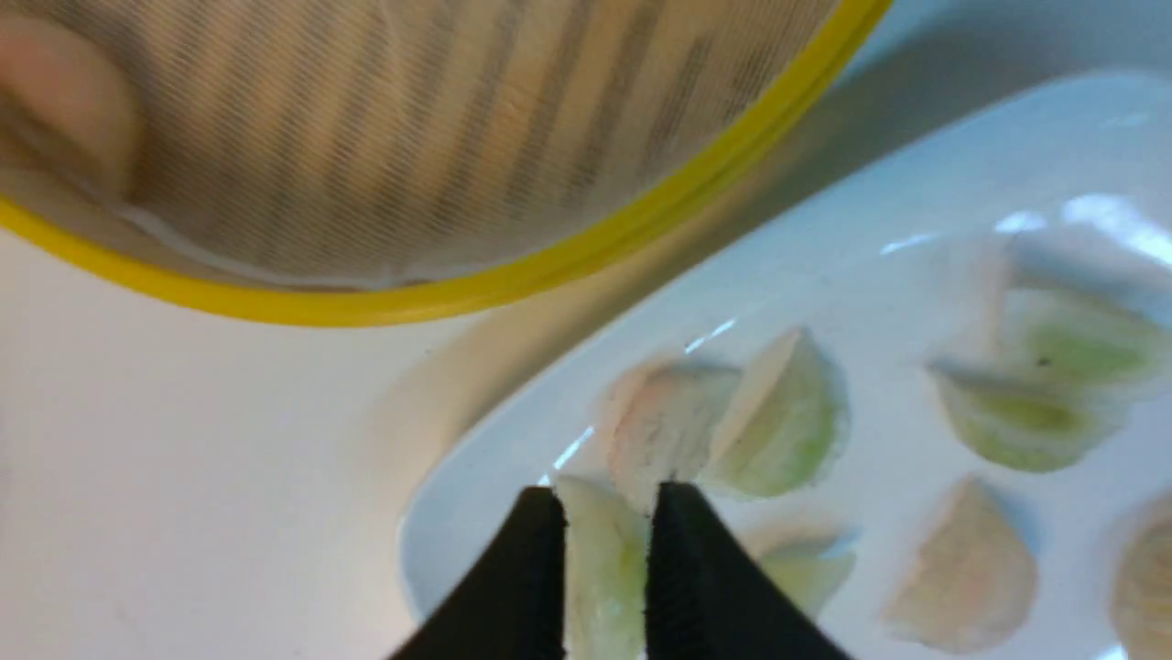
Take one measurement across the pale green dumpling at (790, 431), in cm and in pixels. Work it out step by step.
True span ≈ 4.0 cm
Endpoints: (752, 495), (832, 364)
Apparent span = sqrt((832 - 752)^2 + (495 - 364)^2) = 153 px
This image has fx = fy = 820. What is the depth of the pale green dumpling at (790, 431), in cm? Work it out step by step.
Distance from the camera = focal length * true span / apparent span = 820 * 4.0 / 153 = 21.4 cm
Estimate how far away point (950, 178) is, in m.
0.18
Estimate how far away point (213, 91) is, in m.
0.19
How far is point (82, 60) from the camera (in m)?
0.18
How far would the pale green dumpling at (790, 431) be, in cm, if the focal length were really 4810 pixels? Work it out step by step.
Distance from the camera = focal length * true span / apparent span = 4810 * 4.0 / 153 = 125.8 cm
